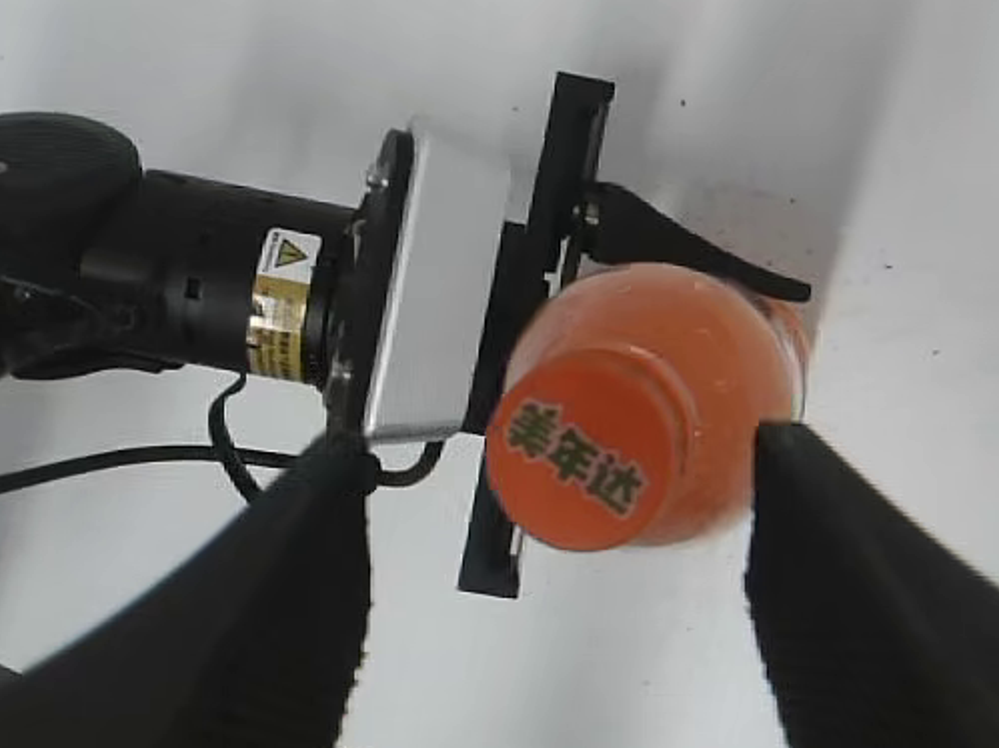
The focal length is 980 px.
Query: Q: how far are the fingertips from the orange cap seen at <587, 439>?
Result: 2.1 centimeters
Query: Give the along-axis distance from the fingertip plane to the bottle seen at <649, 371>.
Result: 2.7 centimeters
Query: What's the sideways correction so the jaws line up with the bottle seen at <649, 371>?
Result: 1.4 centimeters right
